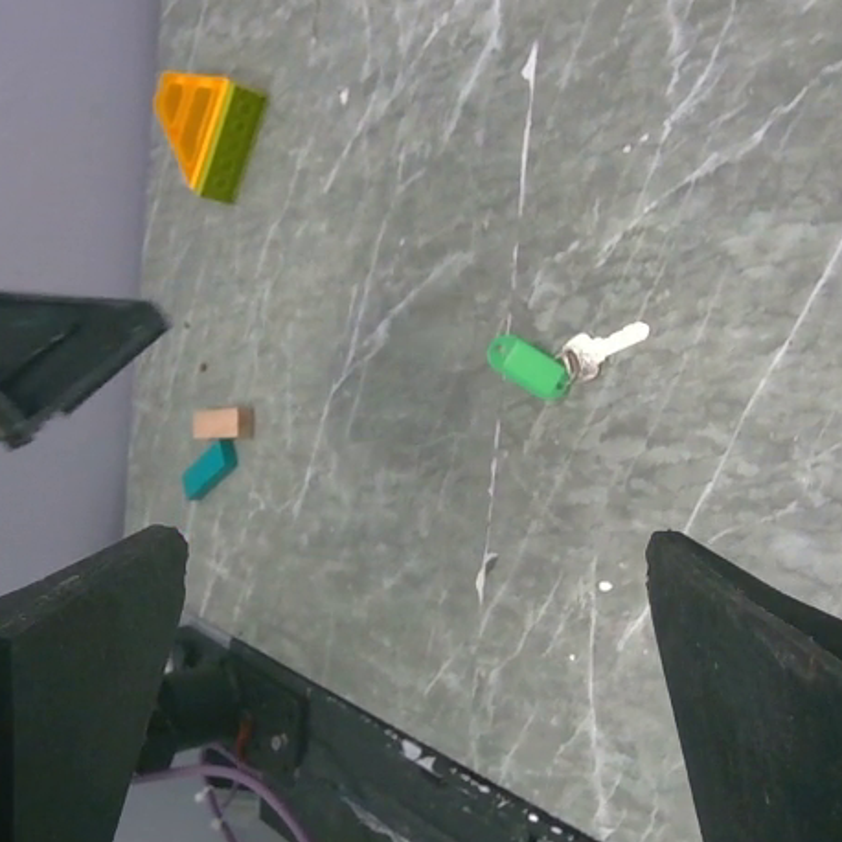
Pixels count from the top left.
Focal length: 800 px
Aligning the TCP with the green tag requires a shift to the right.
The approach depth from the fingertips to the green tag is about 23.8 centimetres.
